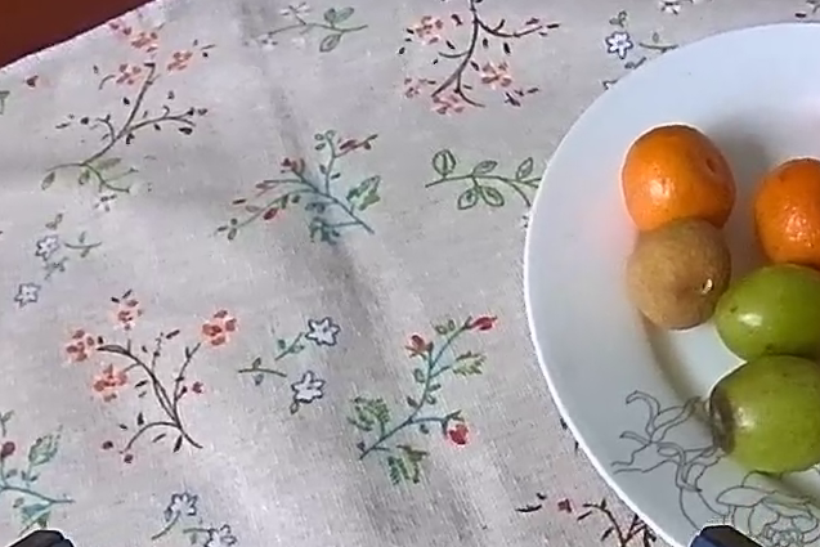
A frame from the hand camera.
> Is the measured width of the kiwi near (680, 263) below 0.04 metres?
yes
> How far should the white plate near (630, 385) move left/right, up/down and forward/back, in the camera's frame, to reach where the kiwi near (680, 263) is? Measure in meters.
right by 0.012 metres, up by 0.030 metres and back by 0.003 metres
